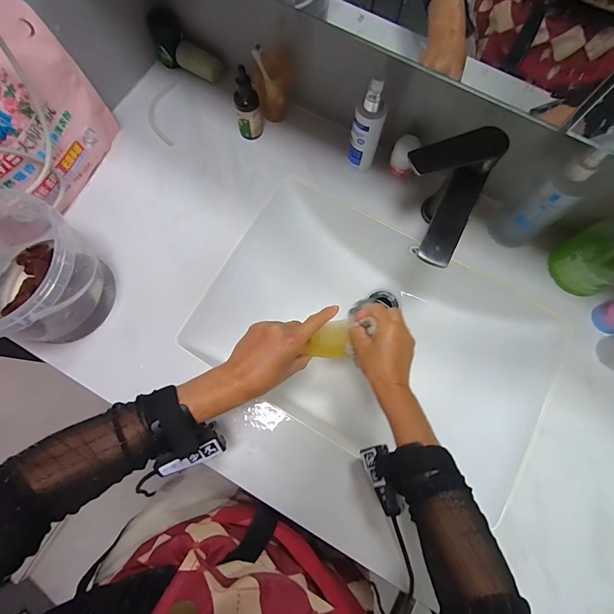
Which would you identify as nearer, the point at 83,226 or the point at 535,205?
the point at 535,205

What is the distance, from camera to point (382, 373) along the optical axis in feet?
1.32

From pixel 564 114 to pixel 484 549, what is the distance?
1.792 ft

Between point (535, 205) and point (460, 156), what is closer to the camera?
point (460, 156)

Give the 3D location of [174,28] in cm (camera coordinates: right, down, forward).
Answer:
(-21.3, -44.7, 55.8)

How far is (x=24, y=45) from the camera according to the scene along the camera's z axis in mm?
404

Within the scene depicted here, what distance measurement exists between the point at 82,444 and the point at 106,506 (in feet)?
0.87

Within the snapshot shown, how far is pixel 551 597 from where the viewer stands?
16.09 inches

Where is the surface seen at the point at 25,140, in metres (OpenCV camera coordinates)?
(-0.346, -0.205, 0.428)

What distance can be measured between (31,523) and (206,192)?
445 millimetres

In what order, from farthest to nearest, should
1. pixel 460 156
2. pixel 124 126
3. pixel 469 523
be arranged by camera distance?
1. pixel 124 126
2. pixel 460 156
3. pixel 469 523

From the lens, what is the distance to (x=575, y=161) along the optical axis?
39.0 centimetres

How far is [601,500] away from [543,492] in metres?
0.07

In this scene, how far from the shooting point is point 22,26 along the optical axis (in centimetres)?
40.0

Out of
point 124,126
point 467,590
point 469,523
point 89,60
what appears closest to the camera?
point 467,590

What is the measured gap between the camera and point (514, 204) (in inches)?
18.76

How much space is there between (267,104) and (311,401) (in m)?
0.48

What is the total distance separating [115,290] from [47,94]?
25.7cm

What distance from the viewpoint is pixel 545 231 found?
52.1 centimetres

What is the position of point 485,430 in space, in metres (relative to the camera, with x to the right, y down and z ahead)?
(0.263, 0.182, 0.513)

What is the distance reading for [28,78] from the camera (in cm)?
41.0

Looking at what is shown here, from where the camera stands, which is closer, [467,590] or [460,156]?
[467,590]

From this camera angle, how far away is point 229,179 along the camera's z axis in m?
0.55
